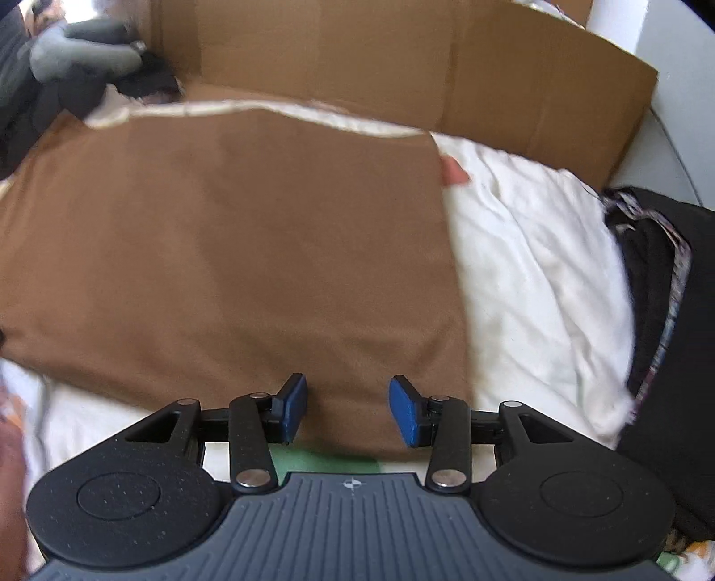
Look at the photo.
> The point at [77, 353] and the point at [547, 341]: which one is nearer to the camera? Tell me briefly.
The closer one is the point at [77, 353].
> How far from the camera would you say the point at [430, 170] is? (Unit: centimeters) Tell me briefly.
Approximately 27.6 cm.
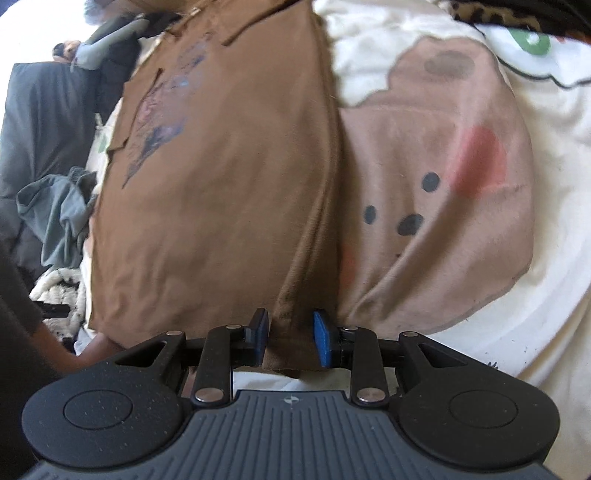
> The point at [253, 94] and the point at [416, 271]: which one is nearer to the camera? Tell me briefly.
The closer one is the point at [416, 271].
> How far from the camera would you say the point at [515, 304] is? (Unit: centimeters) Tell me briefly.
Approximately 9.5 cm.
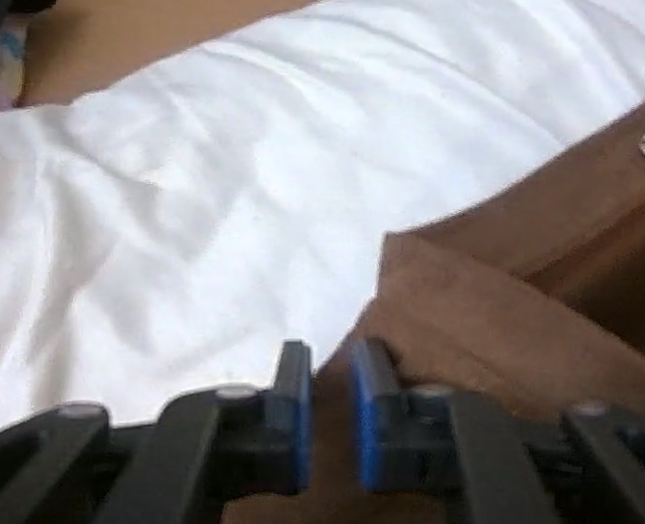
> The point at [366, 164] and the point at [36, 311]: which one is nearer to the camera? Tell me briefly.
The closer one is the point at [36, 311].
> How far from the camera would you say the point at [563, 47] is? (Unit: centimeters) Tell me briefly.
Approximately 22.8 cm.
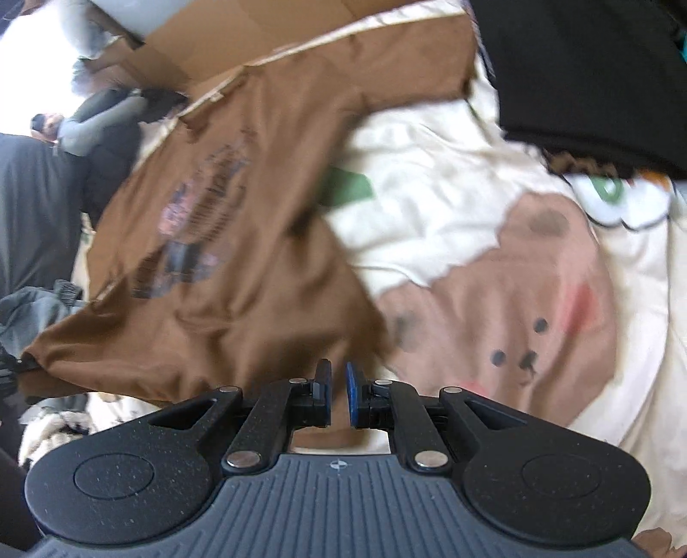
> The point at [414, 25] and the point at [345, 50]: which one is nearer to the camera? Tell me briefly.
The closer one is the point at [414, 25].
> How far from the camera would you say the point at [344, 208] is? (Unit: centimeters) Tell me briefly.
Approximately 30.1 cm.
